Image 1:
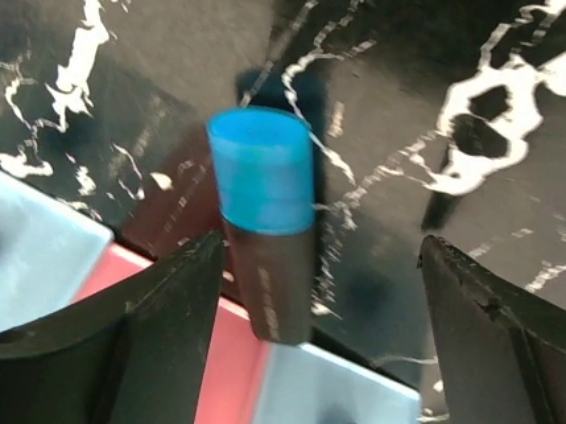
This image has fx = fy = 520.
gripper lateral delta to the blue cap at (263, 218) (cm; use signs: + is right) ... -1.6
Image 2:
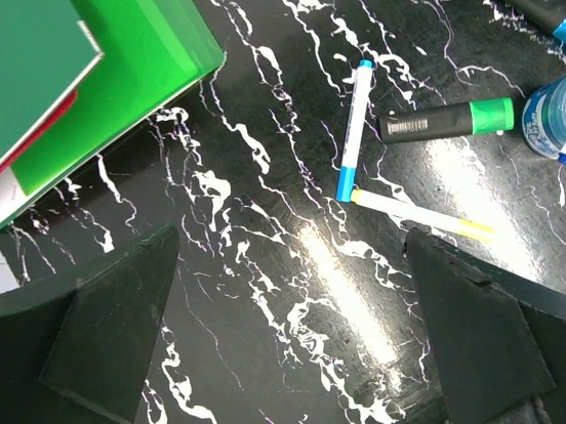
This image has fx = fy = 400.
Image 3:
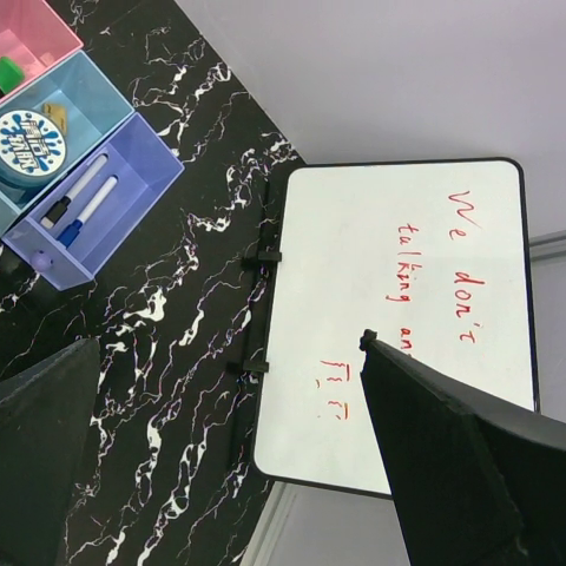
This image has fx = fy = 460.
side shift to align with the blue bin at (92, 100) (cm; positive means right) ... -14.1
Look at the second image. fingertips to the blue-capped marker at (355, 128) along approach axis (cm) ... 17.7
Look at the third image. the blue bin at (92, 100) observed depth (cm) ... 47.6
